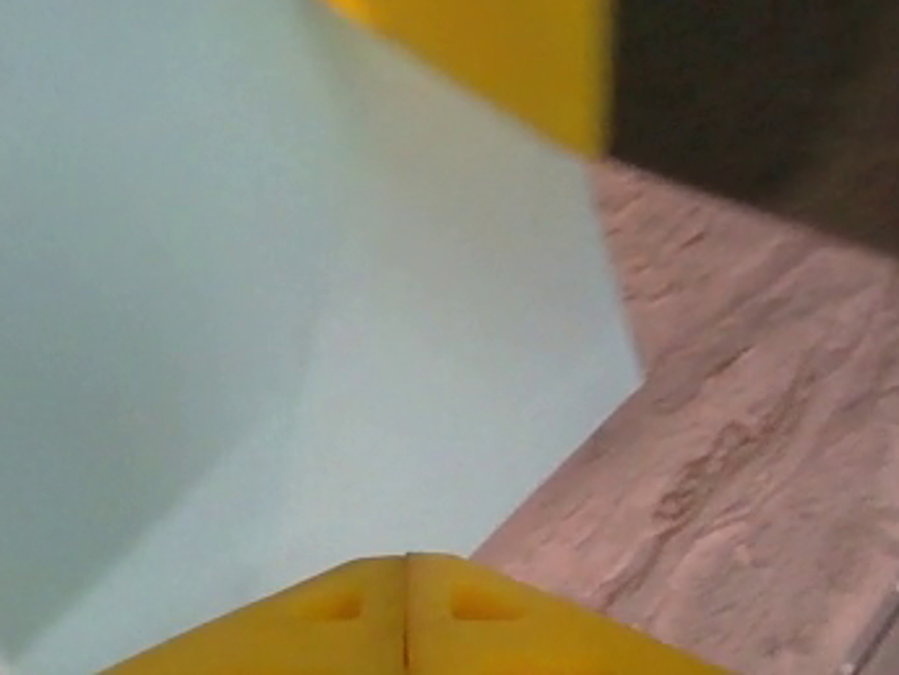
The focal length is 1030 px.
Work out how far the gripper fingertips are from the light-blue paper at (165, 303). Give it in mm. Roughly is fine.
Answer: 39 millimetres.
